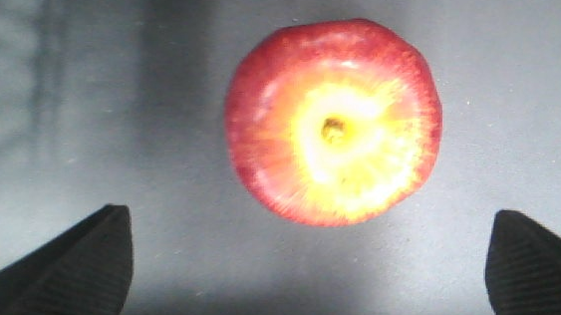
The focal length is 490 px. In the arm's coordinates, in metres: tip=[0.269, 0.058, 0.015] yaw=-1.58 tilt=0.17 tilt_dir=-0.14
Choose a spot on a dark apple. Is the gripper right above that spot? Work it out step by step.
Dark apple: pixel (334, 111)
Spot straight below the gripper: (313, 189)
Error right in the picture ≈ 0.006 m
Error up in the picture ≈ 0.026 m
Picture right, in the arm's axes = (cos(yaw), sin(yaw)) = (cos(-1.58), sin(-1.58)) = (-0.009, -1.000)
Picture up, in the arm's axes = (-sin(yaw), cos(yaw)) = (1.000, -0.009)
Move = error right · picture right + error up · picture up = 0.006 · (-0.009, -1.000) + 0.026 · (1.000, -0.009) = (0.026, -0.006) m
Target = tip + move = (0.269, 0.058) + (0.026, -0.006) = (0.295, 0.052) m
Length of the move = √(0.026² + (-0.006)²) = 0.027 m
Lined up (within 0.02 m)? 0.027 ≥ 0.02, so no
